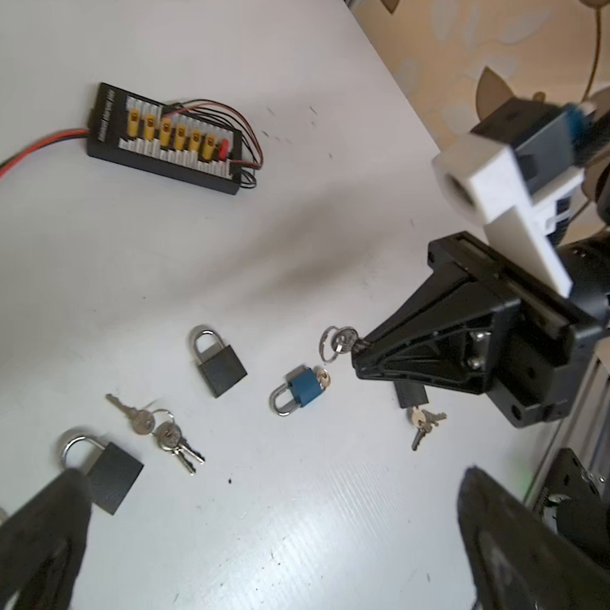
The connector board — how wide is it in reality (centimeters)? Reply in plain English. From the image, the width of the connector board is estimated at 6.1 centimeters.
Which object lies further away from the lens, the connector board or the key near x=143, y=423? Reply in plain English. Seen from the camera, of the connector board and the key near x=143, y=423 the further one is the connector board.
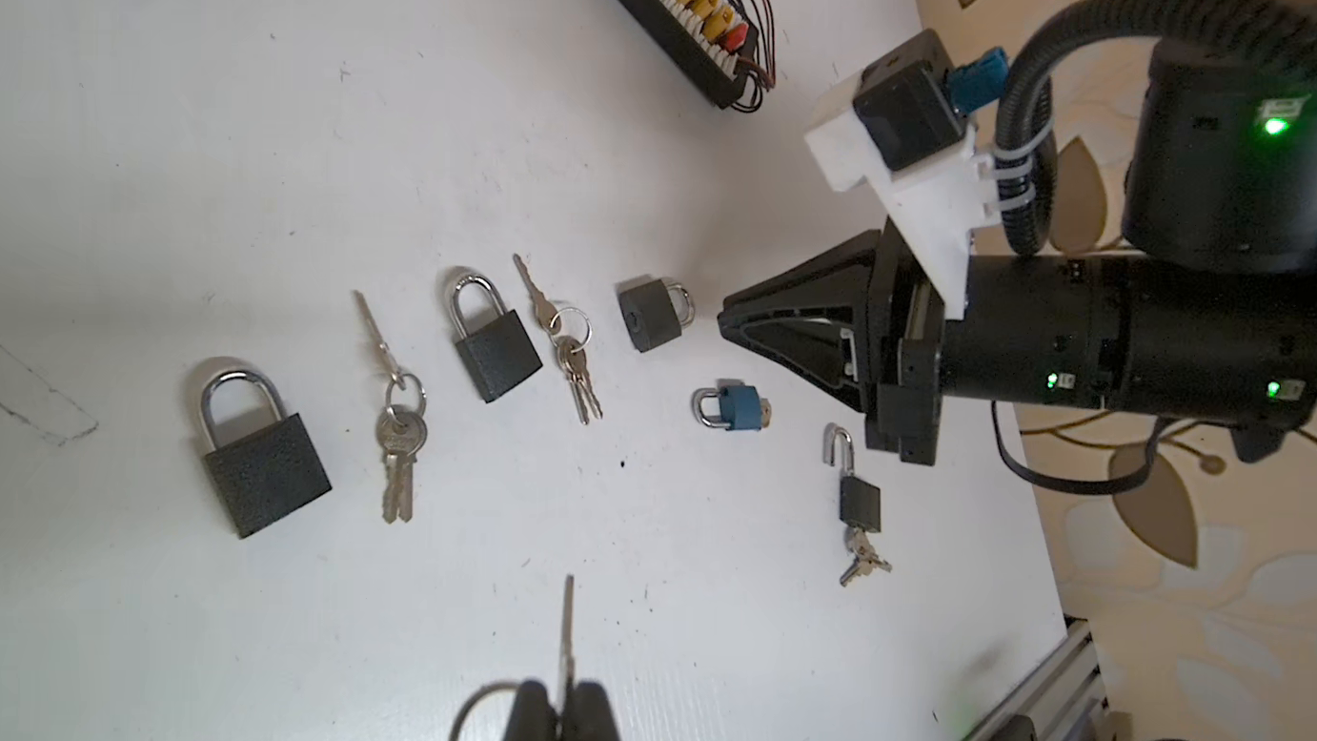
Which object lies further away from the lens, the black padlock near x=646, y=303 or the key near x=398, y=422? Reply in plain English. Seen from the camera, of the black padlock near x=646, y=303 and the key near x=398, y=422 the further one is the black padlock.
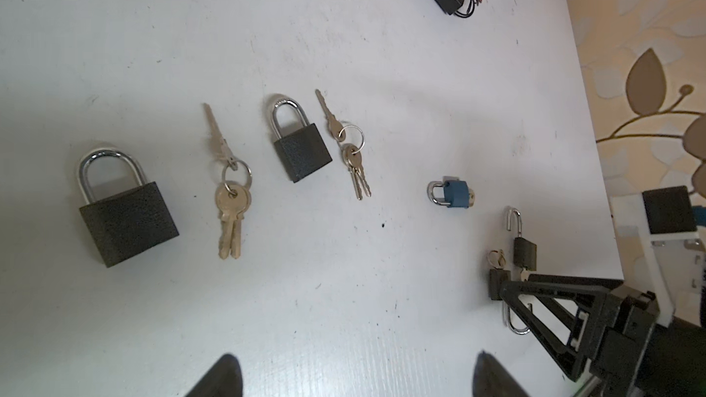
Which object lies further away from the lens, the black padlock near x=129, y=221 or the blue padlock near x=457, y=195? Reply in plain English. Seen from the camera, of the black padlock near x=129, y=221 and the blue padlock near x=457, y=195 the further one is the blue padlock.
